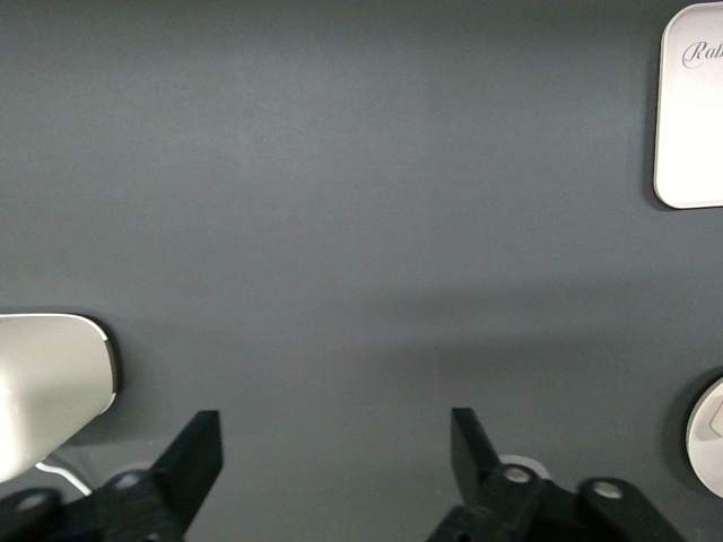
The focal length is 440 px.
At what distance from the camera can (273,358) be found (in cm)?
55.3

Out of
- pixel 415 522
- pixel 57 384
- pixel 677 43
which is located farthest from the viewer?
pixel 415 522

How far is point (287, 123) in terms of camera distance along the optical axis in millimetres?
501

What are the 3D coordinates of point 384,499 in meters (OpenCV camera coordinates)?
(0.027, 0.303, 0.589)

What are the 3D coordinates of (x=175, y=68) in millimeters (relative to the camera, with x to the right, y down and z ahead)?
(-214, -234, 490)

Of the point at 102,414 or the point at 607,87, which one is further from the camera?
the point at 102,414

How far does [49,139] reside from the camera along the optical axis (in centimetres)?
50.3

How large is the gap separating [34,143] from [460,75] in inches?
19.57

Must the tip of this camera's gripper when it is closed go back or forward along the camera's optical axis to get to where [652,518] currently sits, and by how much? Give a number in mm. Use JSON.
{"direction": "back", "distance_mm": 73}

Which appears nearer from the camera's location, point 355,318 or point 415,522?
point 355,318

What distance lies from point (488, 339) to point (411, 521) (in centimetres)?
27.6

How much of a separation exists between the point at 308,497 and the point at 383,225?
1.242 ft

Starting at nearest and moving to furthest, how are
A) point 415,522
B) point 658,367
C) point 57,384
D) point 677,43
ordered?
point 57,384, point 677,43, point 658,367, point 415,522

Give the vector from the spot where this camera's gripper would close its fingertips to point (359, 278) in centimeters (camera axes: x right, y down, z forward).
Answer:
(0.4, -5.9, 37.0)

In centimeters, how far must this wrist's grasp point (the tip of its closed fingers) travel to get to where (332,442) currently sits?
43.9

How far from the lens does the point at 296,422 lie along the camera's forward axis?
0.569 m

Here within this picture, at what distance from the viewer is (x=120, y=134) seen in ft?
1.648

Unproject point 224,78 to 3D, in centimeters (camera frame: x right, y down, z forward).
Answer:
(-15.9, -22.3, 49.2)

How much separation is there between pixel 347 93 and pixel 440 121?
11.1cm

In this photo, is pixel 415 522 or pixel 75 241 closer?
pixel 75 241

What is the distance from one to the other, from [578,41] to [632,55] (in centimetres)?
6.3

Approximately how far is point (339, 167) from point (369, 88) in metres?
0.095

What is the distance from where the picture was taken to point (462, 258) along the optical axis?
531 millimetres

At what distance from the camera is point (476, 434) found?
5.14 inches

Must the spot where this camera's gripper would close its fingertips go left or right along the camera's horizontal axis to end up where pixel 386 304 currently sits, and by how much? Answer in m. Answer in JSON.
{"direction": "right", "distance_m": 0.037}

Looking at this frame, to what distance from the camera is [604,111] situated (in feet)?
1.644

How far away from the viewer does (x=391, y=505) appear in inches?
23.26
